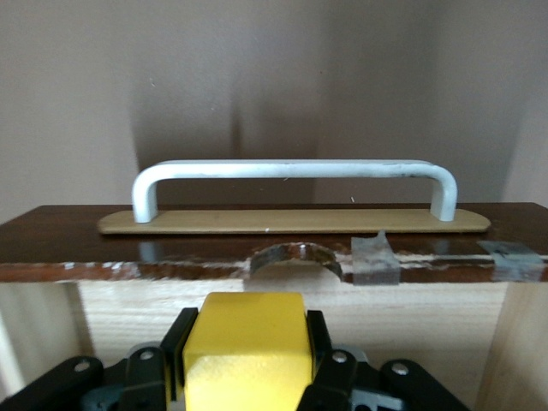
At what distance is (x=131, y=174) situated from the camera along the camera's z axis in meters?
0.321

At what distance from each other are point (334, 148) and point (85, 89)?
230 millimetres

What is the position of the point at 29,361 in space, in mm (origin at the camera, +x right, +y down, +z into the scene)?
(-147, 92, 196)

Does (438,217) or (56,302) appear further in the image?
(56,302)

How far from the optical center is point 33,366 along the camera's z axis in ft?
0.655

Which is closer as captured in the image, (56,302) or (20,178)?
(56,302)

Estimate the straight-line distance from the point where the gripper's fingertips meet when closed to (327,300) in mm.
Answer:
83

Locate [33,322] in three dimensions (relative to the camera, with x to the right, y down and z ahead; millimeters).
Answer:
(-146, 70, 198)

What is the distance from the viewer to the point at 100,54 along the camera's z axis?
281 millimetres

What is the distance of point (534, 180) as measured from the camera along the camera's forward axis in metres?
0.322

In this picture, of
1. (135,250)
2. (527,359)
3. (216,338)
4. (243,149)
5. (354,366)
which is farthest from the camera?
(243,149)

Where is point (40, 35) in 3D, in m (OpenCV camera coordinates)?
(-0.198, -0.144, 0.276)

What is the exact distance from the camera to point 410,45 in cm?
27.8

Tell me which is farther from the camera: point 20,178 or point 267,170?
point 20,178

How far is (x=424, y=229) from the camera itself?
16.0 centimetres

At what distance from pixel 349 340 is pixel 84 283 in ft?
0.635

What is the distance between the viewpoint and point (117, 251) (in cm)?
15.3

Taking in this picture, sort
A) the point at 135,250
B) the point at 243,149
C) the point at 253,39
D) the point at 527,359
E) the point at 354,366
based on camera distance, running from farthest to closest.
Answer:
the point at 243,149
the point at 253,39
the point at 527,359
the point at 135,250
the point at 354,366

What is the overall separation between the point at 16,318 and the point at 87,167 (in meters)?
0.170

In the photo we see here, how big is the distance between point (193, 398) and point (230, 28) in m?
0.266

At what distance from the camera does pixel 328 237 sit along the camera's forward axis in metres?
0.158

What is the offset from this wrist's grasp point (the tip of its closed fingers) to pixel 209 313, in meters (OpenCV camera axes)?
(-0.019, -0.012, -0.016)

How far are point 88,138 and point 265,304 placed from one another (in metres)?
0.254

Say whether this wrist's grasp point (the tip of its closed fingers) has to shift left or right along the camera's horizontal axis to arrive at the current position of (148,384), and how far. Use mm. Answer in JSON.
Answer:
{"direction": "left", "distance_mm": 26}

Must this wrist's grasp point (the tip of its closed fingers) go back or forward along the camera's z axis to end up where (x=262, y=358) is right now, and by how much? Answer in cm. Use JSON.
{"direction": "back", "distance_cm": 3.8}

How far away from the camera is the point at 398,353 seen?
0.817 ft

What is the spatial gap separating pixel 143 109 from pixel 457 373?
0.343 meters
